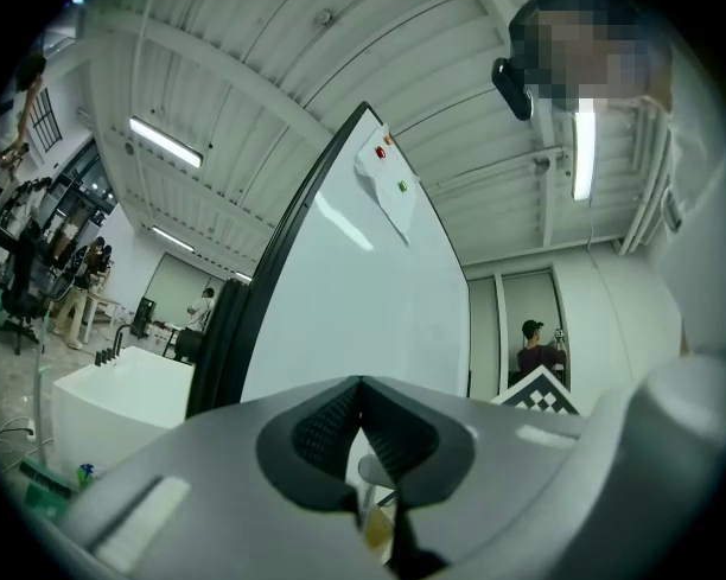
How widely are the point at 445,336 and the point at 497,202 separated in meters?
1.859

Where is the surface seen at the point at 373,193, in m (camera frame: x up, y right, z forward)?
(0.167, 0.017, 0.290)

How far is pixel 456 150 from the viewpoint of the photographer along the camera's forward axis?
1175 millimetres

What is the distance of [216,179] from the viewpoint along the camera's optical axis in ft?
5.734

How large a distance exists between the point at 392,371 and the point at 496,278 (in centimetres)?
258.1

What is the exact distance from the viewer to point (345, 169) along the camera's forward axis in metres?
0.241

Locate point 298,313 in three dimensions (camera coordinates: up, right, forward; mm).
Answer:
(-22, -61, 162)

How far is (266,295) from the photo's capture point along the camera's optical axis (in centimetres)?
13.7

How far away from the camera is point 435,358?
0.446m

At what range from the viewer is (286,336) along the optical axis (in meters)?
0.150

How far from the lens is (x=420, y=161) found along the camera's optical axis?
4.442ft

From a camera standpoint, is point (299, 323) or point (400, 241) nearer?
point (299, 323)

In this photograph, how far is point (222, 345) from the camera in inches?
3.94

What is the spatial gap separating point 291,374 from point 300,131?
1697 millimetres

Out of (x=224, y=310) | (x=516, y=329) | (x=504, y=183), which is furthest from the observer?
(x=516, y=329)

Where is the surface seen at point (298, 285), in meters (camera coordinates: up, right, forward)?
(0.005, -0.062, 0.167)

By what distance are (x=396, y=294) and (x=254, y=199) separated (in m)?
2.659

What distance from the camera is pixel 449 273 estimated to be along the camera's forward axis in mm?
667

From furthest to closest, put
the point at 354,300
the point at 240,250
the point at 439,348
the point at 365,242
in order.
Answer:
the point at 240,250 → the point at 439,348 → the point at 365,242 → the point at 354,300

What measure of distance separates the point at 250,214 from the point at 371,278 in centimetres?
293.0

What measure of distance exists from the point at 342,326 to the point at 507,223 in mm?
2445

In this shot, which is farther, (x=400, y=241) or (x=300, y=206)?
(x=400, y=241)

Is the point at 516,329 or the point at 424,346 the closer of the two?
the point at 424,346
